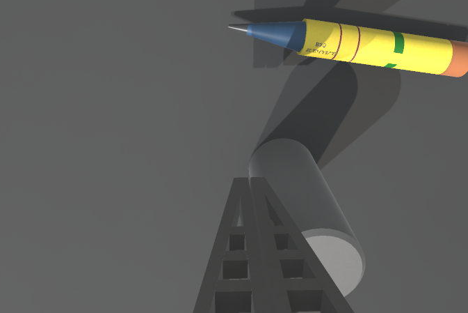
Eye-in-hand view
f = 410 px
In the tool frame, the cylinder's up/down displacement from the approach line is 5 millimeters down.
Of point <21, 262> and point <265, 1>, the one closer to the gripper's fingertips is point <265, 1>.
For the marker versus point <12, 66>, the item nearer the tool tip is the marker.
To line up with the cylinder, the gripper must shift right.
